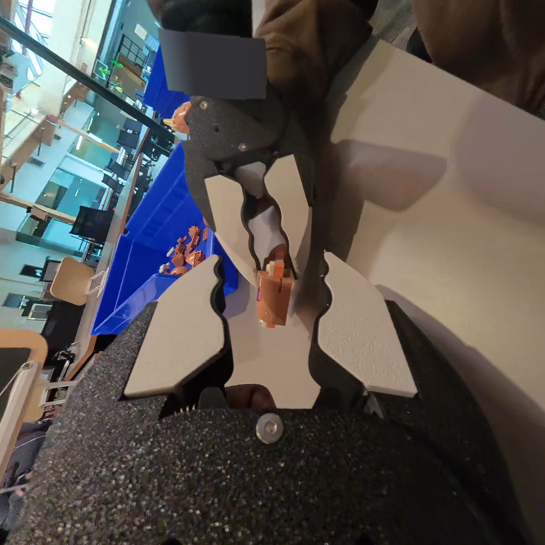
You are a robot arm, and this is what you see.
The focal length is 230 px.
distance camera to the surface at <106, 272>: 69.5 inches
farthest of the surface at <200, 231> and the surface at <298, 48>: the surface at <200, 231>
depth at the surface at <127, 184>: 111.9 inches
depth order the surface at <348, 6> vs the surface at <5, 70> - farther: the surface at <5, 70>
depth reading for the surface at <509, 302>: 4.6 inches
